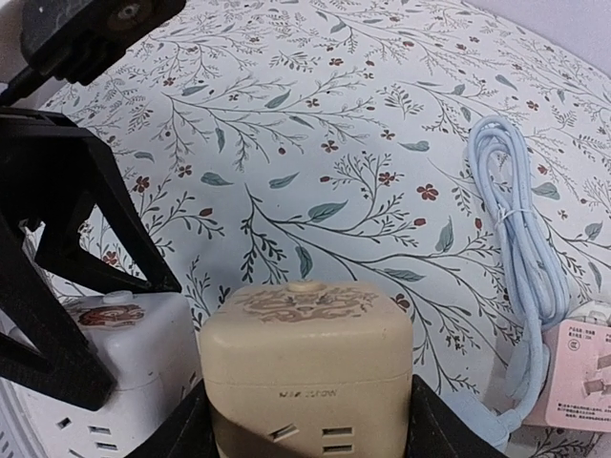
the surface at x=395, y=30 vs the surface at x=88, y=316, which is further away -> the surface at x=395, y=30
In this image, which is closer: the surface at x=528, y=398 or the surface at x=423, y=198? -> the surface at x=528, y=398
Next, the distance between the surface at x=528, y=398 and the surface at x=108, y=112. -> 49.5 cm
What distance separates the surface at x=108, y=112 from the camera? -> 34.7 cm
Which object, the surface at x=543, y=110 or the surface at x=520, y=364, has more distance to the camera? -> the surface at x=543, y=110
